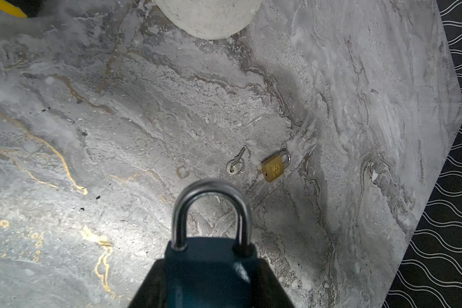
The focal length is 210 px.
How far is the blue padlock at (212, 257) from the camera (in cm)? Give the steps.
Physical span ≈ 3.5 cm
Opposite edges: (164, 257), (256, 257)
Span in the image = 256 - 164 = 92 px
Distance = focal length * physical span / span in the image = 210 * 3.5 / 92 = 8.0 cm
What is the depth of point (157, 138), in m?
0.192
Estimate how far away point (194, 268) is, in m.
0.078
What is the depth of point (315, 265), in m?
0.349
